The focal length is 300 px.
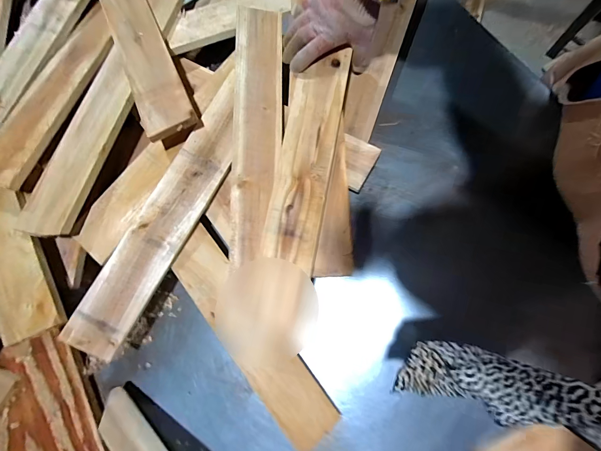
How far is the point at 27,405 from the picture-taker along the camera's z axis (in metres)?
0.48

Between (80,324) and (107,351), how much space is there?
53 mm

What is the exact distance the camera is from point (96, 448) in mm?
463

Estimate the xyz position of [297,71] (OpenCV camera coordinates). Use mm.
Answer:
(-4, -252, 486)

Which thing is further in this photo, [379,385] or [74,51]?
[74,51]

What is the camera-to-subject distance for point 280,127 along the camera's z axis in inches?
19.75

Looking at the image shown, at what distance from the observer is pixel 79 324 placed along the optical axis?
16.43 inches

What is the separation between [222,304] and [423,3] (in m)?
0.67

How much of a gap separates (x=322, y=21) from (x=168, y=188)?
350 millimetres

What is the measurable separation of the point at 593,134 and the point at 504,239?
0.931 feet

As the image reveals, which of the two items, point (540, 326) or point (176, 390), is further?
point (176, 390)

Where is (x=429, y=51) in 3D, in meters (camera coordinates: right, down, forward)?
(0.246, -0.332, 0.564)

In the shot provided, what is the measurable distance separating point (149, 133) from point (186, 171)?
75 mm

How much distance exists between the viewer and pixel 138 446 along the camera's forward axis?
425 millimetres

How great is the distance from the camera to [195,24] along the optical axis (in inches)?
22.00

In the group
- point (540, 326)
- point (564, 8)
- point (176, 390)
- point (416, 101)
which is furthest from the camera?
point (564, 8)

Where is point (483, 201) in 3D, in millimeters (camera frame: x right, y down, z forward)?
(307, -40, 492)

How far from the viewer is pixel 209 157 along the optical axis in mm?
491

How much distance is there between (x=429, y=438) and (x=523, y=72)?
2.077 feet

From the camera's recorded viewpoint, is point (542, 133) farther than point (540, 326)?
Yes

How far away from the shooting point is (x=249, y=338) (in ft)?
1.48

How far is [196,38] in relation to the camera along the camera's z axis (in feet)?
1.80

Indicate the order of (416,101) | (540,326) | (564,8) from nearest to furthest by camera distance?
(540,326)
(416,101)
(564,8)
